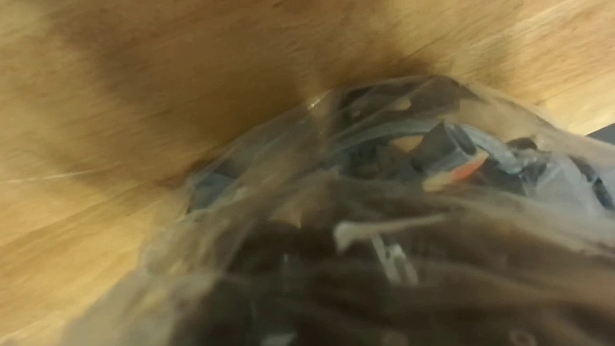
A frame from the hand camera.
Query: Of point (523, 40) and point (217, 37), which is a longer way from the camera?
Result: point (523, 40)
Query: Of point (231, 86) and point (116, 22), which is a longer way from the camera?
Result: point (231, 86)
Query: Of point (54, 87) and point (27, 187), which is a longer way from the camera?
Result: point (27, 187)
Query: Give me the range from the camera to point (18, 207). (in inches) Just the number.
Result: 6.1
